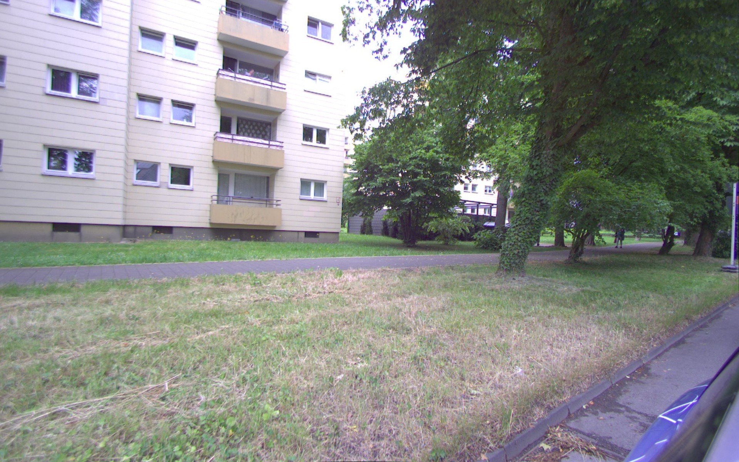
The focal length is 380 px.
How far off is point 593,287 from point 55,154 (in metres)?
17.3

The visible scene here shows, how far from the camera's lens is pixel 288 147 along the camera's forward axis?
1864 centimetres

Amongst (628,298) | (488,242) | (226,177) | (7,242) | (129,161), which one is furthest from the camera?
(488,242)

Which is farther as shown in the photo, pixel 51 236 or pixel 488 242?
pixel 488 242

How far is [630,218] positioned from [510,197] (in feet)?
13.7

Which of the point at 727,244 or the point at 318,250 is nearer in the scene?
the point at 318,250

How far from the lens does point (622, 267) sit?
12709mm

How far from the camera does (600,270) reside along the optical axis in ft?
35.8

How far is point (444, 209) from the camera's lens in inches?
690

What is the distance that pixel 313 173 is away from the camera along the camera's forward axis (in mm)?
19306

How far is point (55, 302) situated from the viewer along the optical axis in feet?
15.4

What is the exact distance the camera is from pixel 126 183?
1539cm

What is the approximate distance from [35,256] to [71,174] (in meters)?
5.25

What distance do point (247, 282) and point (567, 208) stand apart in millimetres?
9100

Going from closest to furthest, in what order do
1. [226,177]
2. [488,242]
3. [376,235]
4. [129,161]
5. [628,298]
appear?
1. [628,298]
2. [129,161]
3. [226,177]
4. [488,242]
5. [376,235]

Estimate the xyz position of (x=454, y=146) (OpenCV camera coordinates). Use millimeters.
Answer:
(2572, -2200, 10953)

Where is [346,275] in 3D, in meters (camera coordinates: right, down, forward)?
(-0.39, 1.01, 8.17)

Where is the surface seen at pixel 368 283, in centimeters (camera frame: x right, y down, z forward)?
(8, 105, 726)

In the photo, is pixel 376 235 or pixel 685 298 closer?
pixel 685 298

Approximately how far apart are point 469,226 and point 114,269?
18617 mm

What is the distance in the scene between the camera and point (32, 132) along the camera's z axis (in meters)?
12.8

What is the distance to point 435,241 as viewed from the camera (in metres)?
23.6

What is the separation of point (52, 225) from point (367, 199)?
12199 mm
